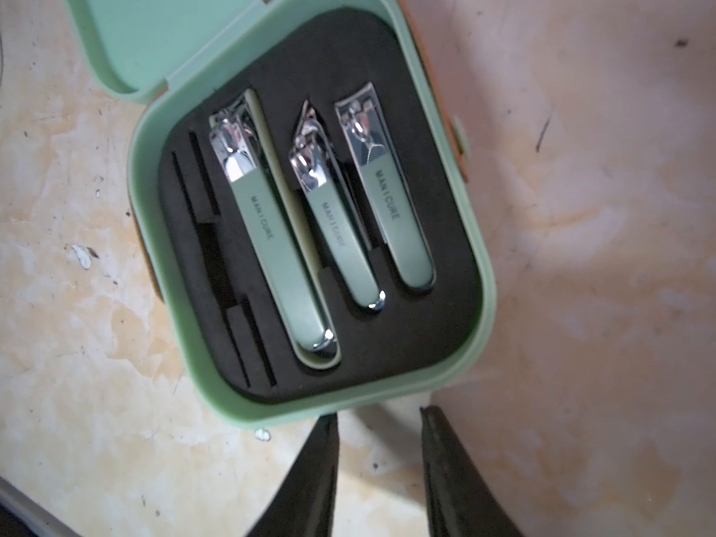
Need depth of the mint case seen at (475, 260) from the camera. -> That's 8.1 cm.
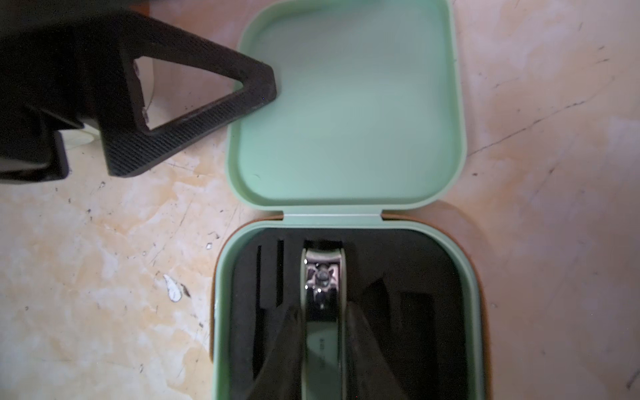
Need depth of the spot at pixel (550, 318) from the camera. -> That's 9.1 cm.
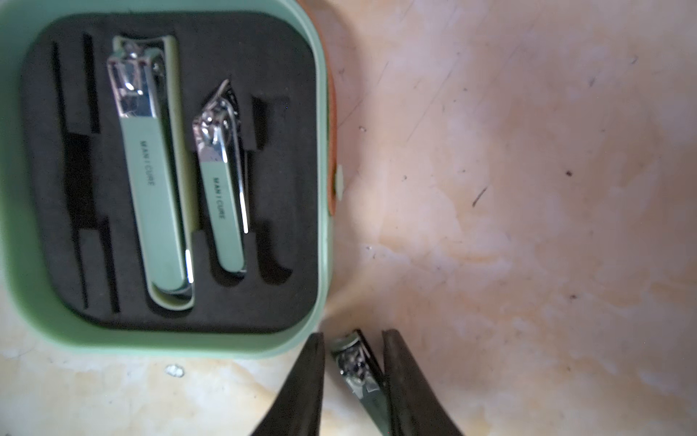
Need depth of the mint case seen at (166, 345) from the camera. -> That's 8.9 cm.
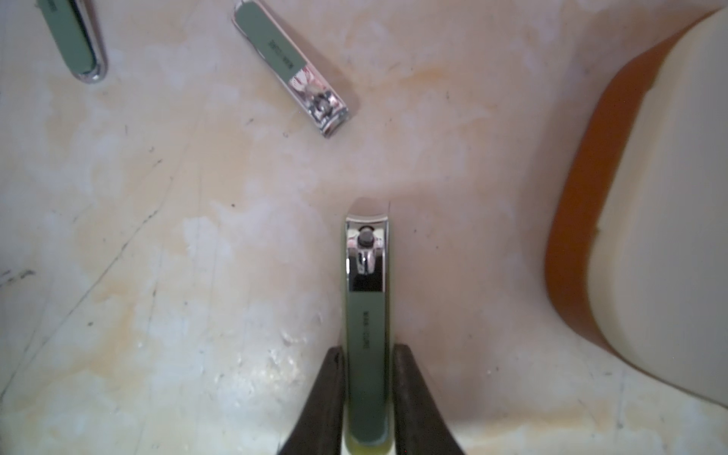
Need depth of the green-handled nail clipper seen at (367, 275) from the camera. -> That's 9.2 cm.
